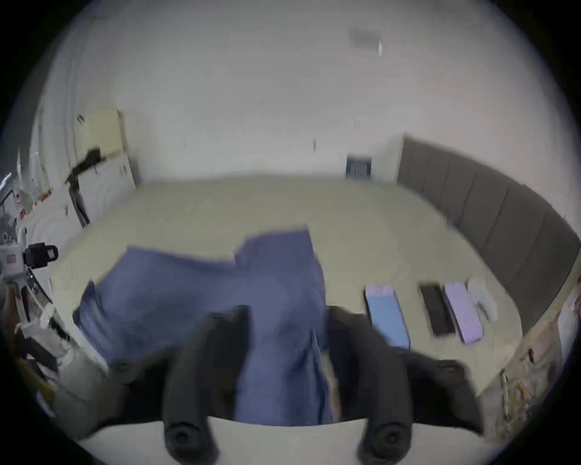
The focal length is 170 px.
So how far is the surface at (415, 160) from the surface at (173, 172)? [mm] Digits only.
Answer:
1722
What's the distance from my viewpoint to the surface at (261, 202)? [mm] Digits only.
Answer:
681
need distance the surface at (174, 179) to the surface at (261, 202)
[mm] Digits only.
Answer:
1050
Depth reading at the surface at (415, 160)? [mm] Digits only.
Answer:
749
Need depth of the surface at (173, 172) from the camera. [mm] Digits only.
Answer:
1157
